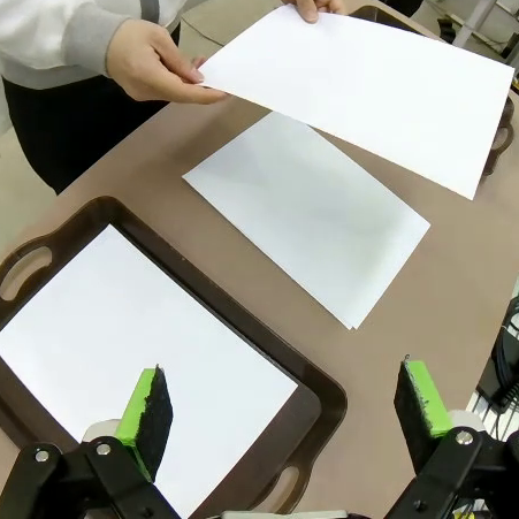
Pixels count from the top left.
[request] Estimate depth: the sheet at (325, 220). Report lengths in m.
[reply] I'd say 0.558 m.
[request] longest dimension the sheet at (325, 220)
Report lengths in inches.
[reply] About 11.6 in, I think.
